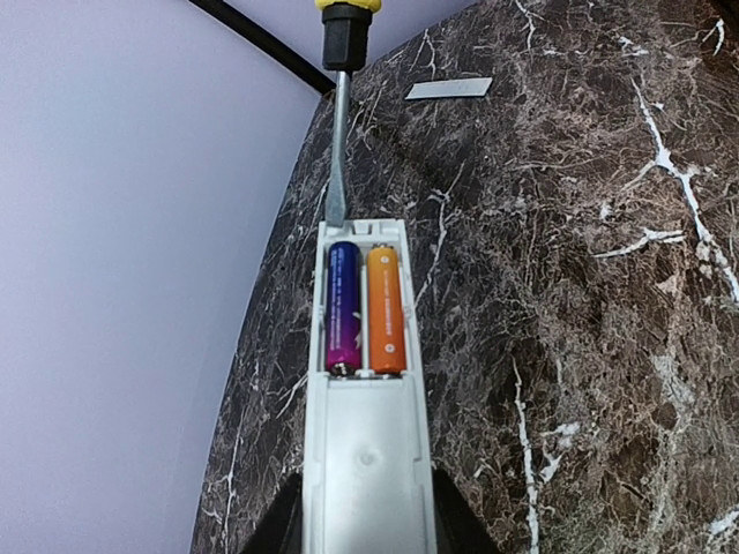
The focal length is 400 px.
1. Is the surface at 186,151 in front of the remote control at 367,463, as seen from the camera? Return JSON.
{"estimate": false}
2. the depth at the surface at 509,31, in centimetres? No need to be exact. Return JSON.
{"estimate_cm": 42}
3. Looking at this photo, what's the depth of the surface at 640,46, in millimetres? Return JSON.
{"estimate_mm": 271}
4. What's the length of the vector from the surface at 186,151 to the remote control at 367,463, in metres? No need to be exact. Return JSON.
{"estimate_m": 0.68}
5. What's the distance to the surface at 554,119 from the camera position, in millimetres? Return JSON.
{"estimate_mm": 327}
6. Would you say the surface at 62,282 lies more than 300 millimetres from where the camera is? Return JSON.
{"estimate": true}
